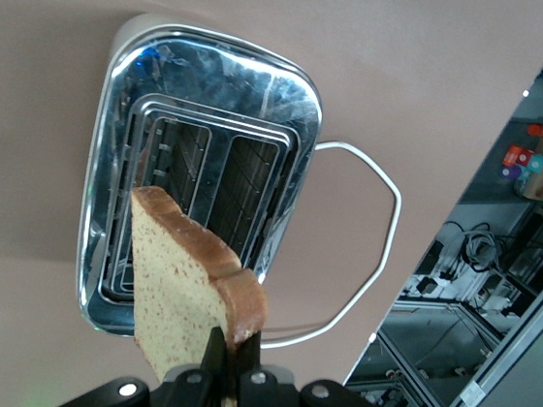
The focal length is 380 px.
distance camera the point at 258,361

Approx. 131 millimeters.

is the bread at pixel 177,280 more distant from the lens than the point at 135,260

No.

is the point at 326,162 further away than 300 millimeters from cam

Yes.

